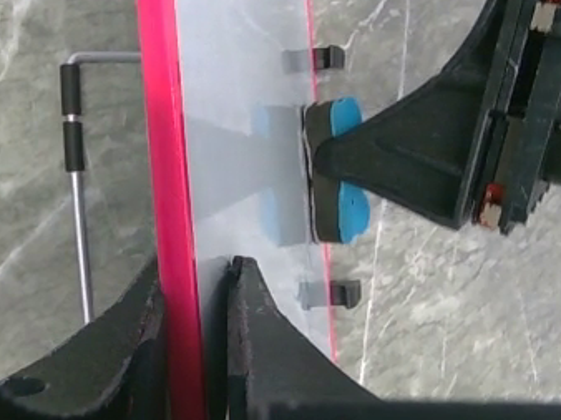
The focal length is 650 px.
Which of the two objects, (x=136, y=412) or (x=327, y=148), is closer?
(x=136, y=412)

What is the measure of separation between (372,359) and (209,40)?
35.8cm

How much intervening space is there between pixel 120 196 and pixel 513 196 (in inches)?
8.07

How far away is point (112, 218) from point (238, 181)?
0.708 ft

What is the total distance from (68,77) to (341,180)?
15.4 centimetres

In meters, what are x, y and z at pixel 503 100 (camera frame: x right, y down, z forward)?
(0.084, -0.042, 0.251)

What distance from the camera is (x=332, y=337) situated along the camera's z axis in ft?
1.387

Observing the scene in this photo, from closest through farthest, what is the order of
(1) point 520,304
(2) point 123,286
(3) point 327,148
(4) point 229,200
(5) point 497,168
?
(4) point 229,200 → (5) point 497,168 → (3) point 327,148 → (2) point 123,286 → (1) point 520,304

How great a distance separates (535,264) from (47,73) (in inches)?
16.12

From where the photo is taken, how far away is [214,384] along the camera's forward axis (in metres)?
0.119

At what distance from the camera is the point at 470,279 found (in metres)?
0.506

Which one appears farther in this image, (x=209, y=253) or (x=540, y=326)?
(x=540, y=326)

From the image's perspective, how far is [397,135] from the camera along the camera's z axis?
29.0 centimetres

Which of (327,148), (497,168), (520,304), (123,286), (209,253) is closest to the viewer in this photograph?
(209,253)

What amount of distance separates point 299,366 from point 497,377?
1.582 feet

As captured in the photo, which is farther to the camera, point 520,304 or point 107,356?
point 520,304

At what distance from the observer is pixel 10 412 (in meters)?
0.040

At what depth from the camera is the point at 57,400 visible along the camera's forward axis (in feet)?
0.231

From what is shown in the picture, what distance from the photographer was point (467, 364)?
19.97 inches

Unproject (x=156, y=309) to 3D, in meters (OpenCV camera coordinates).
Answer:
(-0.021, 0.016, 0.107)

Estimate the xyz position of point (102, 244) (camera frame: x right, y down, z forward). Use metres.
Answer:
(-0.098, 0.019, 0.352)

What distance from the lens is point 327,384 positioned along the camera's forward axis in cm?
8.0

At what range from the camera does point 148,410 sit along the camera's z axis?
3.55 inches
